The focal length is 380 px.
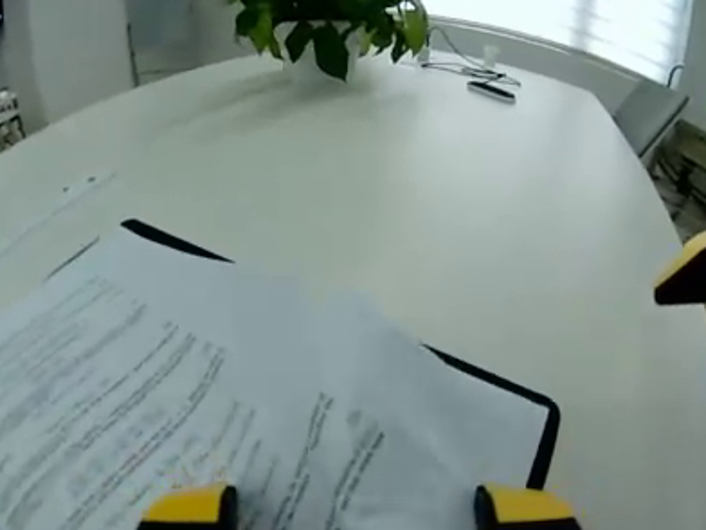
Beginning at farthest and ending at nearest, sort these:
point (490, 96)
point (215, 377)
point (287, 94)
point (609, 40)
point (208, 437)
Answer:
point (609, 40) > point (490, 96) > point (287, 94) > point (215, 377) > point (208, 437)

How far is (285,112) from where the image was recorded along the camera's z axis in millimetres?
498

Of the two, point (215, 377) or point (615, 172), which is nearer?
point (215, 377)

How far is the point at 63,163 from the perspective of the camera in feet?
1.351

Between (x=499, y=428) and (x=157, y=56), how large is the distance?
3.569 metres

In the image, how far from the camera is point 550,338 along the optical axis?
185 mm

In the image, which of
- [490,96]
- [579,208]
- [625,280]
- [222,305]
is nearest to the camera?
[222,305]

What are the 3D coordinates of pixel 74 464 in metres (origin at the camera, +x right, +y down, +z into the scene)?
(-0.115, 0.076, 0.108)

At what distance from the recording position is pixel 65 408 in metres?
0.128

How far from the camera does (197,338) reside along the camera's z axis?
16.6cm

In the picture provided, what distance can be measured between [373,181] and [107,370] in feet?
0.815

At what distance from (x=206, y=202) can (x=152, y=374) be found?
0.174 m

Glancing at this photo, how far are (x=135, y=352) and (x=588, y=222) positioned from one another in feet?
1.166

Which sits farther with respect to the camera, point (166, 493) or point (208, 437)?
point (208, 437)

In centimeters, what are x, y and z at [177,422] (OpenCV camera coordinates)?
(-7.1, 6.1, 13.0)

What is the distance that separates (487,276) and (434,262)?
1.34 inches

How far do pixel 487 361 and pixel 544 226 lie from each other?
0.530 ft

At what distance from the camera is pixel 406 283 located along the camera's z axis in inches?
8.48

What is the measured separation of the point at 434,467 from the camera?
117mm

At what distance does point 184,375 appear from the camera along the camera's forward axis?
0.486 ft

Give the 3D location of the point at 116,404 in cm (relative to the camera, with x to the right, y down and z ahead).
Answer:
(-10.4, 5.7, 13.3)

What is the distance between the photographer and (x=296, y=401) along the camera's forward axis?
140mm

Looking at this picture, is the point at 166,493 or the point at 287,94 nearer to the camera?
the point at 166,493
